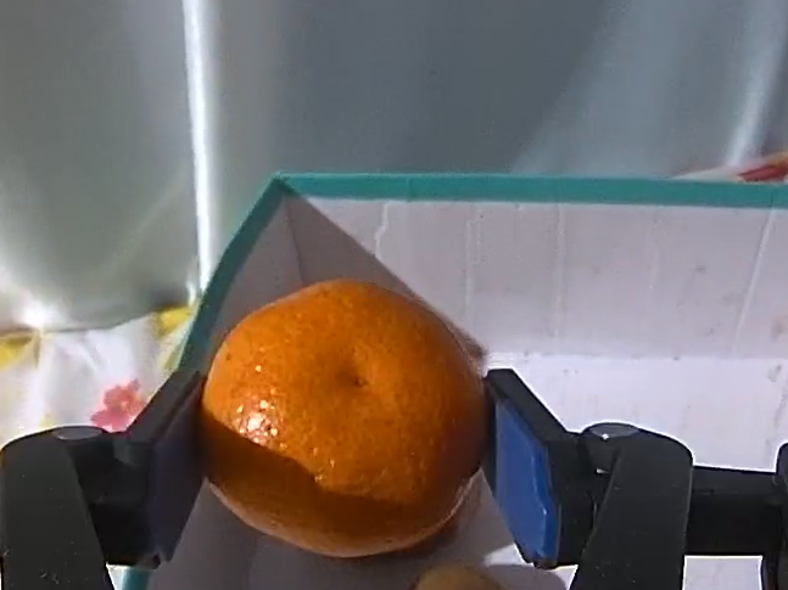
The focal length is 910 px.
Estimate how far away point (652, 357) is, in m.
0.405
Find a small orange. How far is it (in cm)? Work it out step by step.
Position in the image: (346, 397)
Opposite edges: (208, 373), (480, 463)
Apparent size = sqrt((480 - 208)^2 + (463 - 373)^2) = 287 px
Physical size: about 4.2 cm
Depth = focal length * physical size / apparent size = 910 * 4.2 / 287 = 13.3 cm
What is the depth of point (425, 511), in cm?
12.2
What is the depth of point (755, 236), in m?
0.350
